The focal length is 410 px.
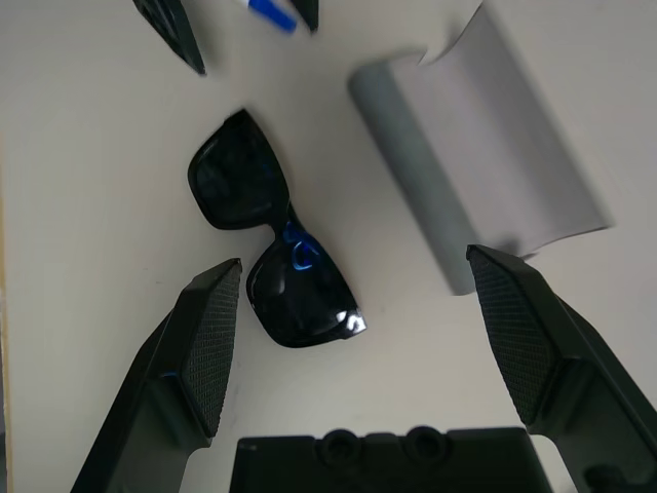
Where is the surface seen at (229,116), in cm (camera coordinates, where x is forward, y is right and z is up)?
(24.7, -5.8, 7.9)

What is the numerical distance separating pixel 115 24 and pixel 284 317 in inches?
7.97

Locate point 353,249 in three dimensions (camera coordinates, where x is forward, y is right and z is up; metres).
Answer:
(0.255, 0.019, -0.002)

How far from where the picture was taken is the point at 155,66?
0.243 metres

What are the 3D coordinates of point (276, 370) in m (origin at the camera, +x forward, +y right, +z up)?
(0.236, -0.027, -0.073)

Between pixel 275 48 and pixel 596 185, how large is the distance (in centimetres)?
24.5

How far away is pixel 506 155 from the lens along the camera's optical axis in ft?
0.925

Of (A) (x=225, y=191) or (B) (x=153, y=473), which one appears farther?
(A) (x=225, y=191)

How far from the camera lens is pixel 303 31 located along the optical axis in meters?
0.265

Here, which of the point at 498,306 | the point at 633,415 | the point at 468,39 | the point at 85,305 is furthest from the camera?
the point at 468,39

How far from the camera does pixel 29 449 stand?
20.6cm

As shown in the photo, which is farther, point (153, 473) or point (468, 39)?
point (468, 39)

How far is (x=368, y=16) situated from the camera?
0.276 meters

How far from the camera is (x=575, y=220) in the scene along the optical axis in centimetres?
28.2

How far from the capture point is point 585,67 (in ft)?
0.984

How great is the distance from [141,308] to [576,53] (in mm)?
351

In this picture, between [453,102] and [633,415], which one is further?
[453,102]

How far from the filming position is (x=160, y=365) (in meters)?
0.080

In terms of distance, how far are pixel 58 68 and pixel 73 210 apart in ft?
0.272

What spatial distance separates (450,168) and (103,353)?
0.241m

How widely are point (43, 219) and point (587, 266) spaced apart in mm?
350

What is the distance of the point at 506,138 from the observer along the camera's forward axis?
0.925 ft

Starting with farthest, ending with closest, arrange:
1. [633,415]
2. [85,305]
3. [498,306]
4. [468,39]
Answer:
[468,39], [85,305], [498,306], [633,415]
